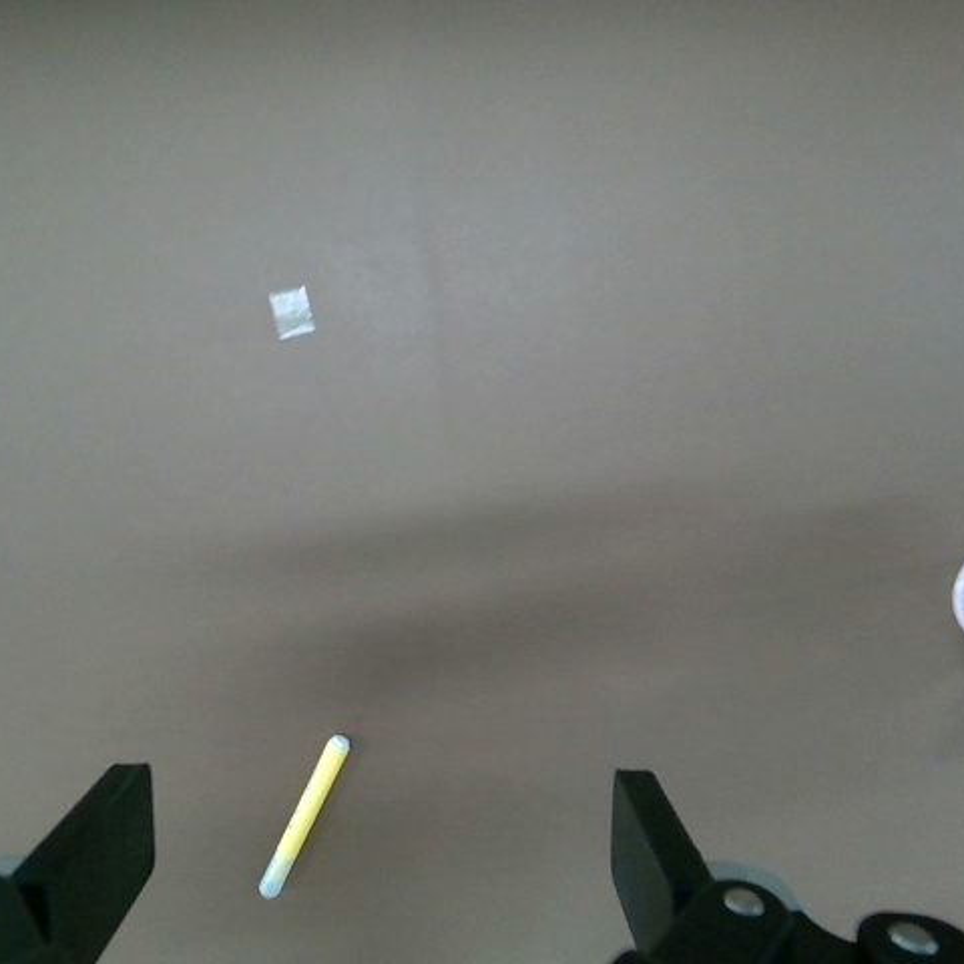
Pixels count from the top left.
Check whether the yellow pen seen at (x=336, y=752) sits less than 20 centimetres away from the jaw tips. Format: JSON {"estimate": false}
